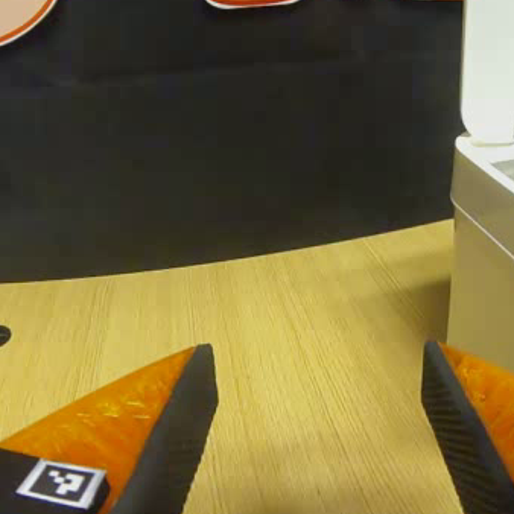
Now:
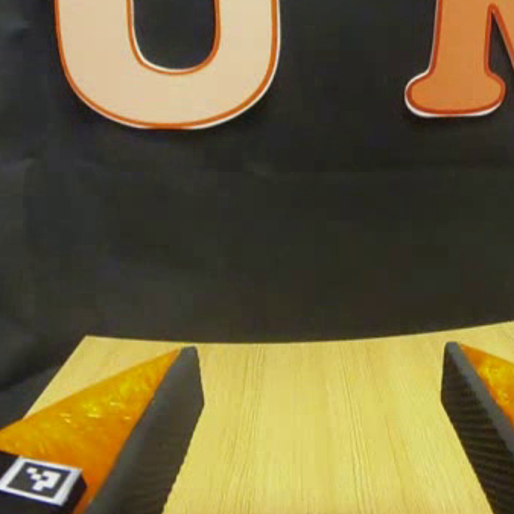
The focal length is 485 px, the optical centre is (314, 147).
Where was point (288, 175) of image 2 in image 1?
[91, 87]
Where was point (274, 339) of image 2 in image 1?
[117, 268]
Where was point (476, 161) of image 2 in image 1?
[289, 55]
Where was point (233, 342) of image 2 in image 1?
[78, 275]
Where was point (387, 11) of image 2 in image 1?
out of view
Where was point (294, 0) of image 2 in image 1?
out of view
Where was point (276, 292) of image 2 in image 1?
[105, 216]
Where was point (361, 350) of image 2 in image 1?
[207, 273]
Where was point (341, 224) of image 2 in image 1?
[154, 135]
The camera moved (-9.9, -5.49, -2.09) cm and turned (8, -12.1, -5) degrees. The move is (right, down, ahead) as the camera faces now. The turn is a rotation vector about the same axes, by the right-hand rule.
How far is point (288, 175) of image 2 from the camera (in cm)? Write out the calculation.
In image 1: (91, 87)
Lens distortion: too large to triangulate
Estimated depth: about 55.0 cm
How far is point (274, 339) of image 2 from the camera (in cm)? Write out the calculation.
In image 1: (117, 268)
Lens distortion: too large to triangulate
Estimated depth: about 63.1 cm
